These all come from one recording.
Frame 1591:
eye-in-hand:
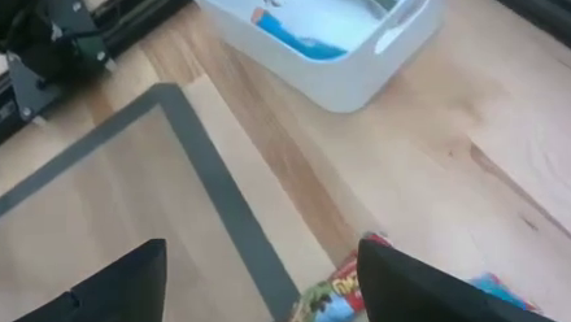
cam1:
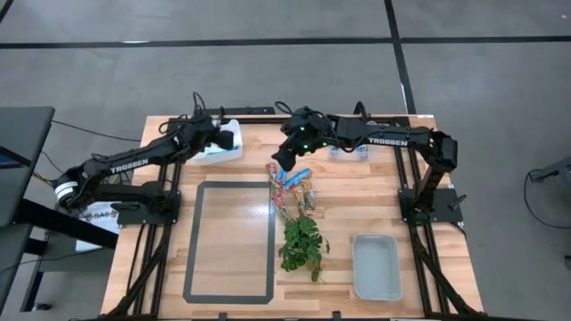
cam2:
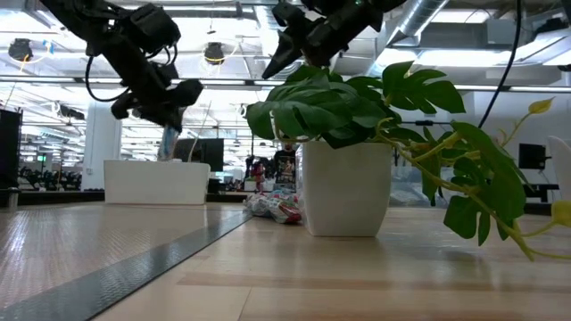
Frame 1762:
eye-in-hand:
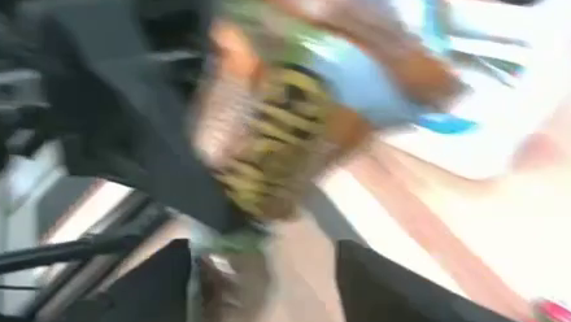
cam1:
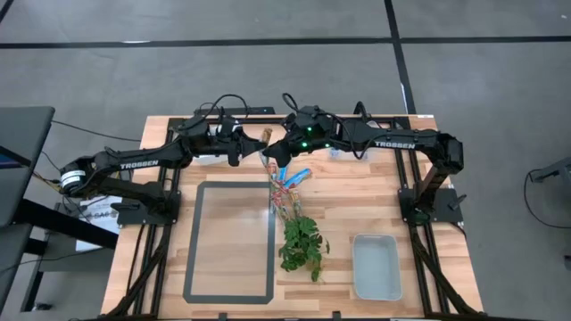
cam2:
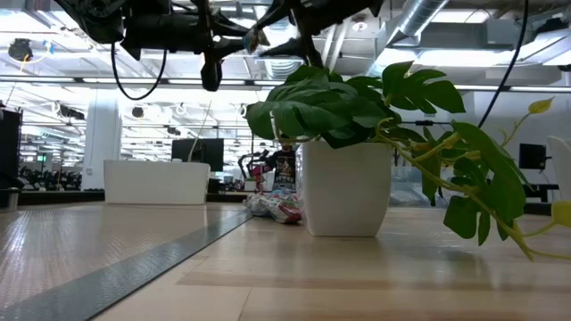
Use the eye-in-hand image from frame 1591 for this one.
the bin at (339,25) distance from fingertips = 324 mm.
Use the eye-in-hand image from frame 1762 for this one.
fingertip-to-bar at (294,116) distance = 40 mm.
